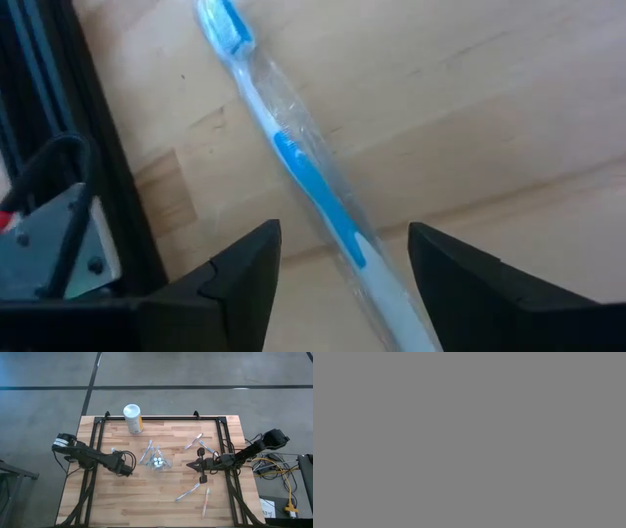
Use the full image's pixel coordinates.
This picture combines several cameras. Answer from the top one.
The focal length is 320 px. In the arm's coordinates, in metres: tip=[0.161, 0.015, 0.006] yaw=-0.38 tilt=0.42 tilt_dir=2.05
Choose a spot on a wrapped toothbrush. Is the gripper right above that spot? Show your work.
Wrapped toothbrush: at (298, 180)
Going straight down, the gripper lands at: (353, 225)
Error right in the image ≈ -0.023 m
Error up in the image ≈ 0.017 m
Image right, in the arm's axes = (cos(yaw), sin(yaw)) = (cos(-0.38), sin(-0.38)) = (0.929, -0.371)
Image up, in the arm's axes = (-sin(yaw), cos(yaw)) = (0.371, 0.929)
Move = error right × image right + error up × image up = -0.023 × (0.929, -0.371) + 0.017 × (0.371, 0.929) = (-0.015, 0.024) m
Goal = tip + move = (0.161, 0.015) + (-0.015, 0.024) = (0.146, 0.039) m
Distance to move = √((-0.015)² + 0.024²) = 0.028 m
Lined up (within 0.02 m)? 0.028 ≥ 0.02, so no
